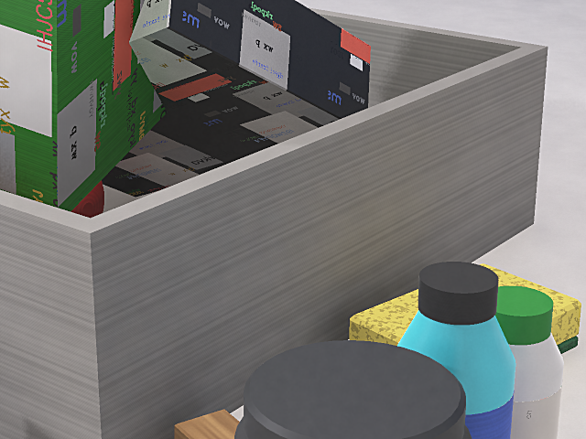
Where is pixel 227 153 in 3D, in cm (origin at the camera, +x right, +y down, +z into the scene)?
(-4.1, -4.1, 79.5)

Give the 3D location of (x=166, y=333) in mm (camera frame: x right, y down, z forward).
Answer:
(-55, 50, 560)

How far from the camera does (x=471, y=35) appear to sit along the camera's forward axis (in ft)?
2.732

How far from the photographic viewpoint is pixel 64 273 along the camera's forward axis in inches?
20.62

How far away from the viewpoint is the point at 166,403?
1.875 feet

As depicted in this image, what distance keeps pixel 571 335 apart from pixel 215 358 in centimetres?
19.9

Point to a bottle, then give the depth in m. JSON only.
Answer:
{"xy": [467, 341], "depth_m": 0.477}

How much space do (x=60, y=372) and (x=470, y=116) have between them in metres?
0.309

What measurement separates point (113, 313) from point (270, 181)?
0.109m

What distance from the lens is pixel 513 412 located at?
0.523 metres

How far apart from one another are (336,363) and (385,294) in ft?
0.833

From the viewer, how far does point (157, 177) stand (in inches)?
33.23

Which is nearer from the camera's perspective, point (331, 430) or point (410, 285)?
point (331, 430)

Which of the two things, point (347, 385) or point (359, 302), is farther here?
point (359, 302)

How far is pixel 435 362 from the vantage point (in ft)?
1.508

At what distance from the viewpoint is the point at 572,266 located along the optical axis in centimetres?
78.2

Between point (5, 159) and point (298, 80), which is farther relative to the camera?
point (298, 80)

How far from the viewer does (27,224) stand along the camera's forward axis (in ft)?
1.736
